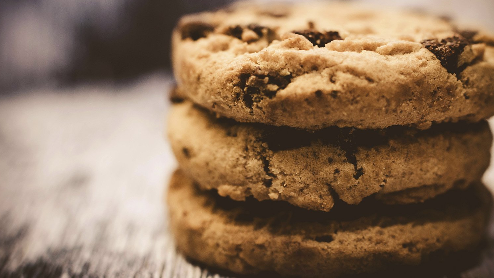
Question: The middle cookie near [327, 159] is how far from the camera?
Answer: 9 cm.

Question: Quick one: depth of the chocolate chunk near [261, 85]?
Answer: 9 cm.

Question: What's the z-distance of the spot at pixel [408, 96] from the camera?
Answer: 9 cm.

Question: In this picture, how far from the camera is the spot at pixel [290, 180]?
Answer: 9 cm.

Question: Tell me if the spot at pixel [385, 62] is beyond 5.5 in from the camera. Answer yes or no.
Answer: No.

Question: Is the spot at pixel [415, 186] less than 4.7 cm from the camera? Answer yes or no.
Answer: No.

